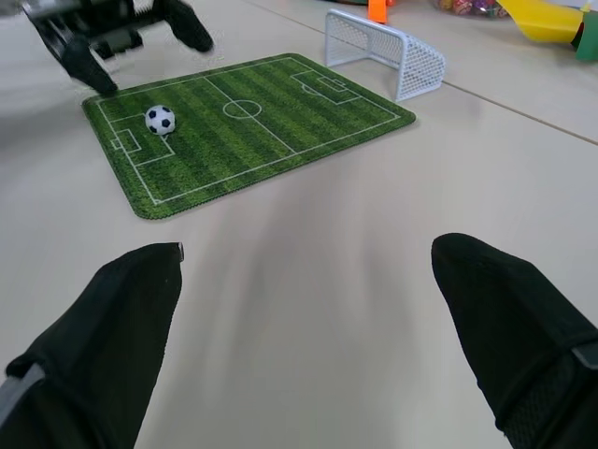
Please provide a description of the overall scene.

A pale tabletop holds a miniature sports set, including a green mat printed with white field lines, a small black-and-white ball and a white goal. Dark gripper fingers extend into the foreground, and another dark gripper is partly visible at the upper left. Several colourful objects, including a yellow one, are partly visible along the far edge.

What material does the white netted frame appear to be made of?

It appears to be made of plastic.

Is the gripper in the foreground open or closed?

It is open.

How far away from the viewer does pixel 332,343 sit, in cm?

About 15.7 cm

